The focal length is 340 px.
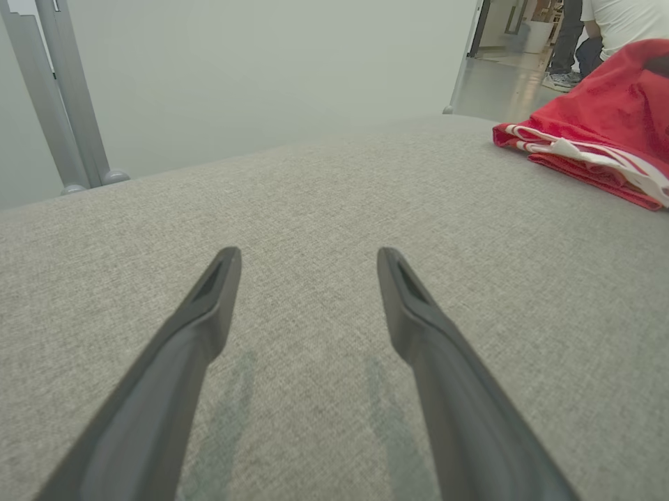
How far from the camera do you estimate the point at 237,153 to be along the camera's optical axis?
0.67m

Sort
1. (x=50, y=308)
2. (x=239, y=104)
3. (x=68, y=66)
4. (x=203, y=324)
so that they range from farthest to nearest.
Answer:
(x=239, y=104) > (x=68, y=66) > (x=50, y=308) > (x=203, y=324)

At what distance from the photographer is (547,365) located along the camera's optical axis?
5.75 inches

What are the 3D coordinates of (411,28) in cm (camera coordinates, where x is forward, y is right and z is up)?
(80.6, 18.3, 53.0)

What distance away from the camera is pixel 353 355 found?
0.442ft

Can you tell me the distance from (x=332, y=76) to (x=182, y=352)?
77.5 cm

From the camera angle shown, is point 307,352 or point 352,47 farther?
point 352,47

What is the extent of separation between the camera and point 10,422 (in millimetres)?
95

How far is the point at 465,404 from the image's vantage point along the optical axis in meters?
0.07

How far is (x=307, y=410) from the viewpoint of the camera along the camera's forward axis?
0.12 metres

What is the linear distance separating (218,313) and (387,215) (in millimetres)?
165

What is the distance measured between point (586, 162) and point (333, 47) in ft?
1.85

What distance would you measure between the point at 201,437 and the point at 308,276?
0.278 ft

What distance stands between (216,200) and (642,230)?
1.001ft

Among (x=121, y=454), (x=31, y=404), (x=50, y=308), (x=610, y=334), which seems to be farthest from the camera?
(x=610, y=334)

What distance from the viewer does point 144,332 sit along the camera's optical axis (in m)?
0.13

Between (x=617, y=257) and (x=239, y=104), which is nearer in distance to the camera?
(x=617, y=257)

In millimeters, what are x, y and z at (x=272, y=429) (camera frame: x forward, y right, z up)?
(108, -20, -57)

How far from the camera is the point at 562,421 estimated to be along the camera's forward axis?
5.02 inches

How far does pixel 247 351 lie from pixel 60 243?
0.13m

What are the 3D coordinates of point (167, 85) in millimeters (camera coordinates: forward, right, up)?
(516, -270, 270)

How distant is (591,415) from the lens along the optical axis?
0.13 meters

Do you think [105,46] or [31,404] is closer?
[31,404]
